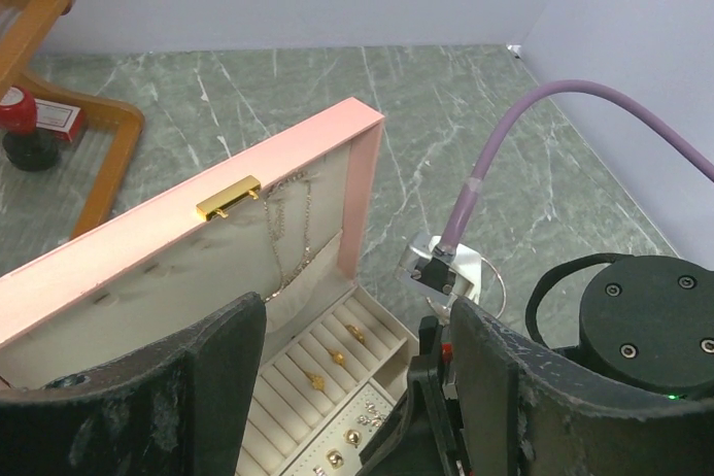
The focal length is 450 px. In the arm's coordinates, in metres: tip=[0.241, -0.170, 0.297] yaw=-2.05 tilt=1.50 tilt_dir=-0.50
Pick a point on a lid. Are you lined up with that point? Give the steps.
Lid: pixel (207, 244)
Where the gripper would land, going straight down: (273, 439)
Offset right in the image ~ -0.061 m
Offset up in the image ~ 0.065 m
Image right, in the arm's axes = (cos(yaw), sin(yaw)) = (cos(-2.05), sin(-2.05)) = (-0.461, -0.887)
Image up, in the arm's axes = (-sin(yaw), cos(yaw)) = (0.887, -0.461)
Move = offset right * image right + offset up * image up = -0.061 * (-0.461, -0.887) + 0.065 * (0.887, -0.461) = (0.086, 0.024) m
Target = tip + move = (0.241, -0.170) + (0.086, 0.024) = (0.327, -0.146) m
Distance to move = sqrt(0.086**2 + 0.024**2) = 0.089 m
Lined up (within 0.02 m)? 0.089 >= 0.02, so no
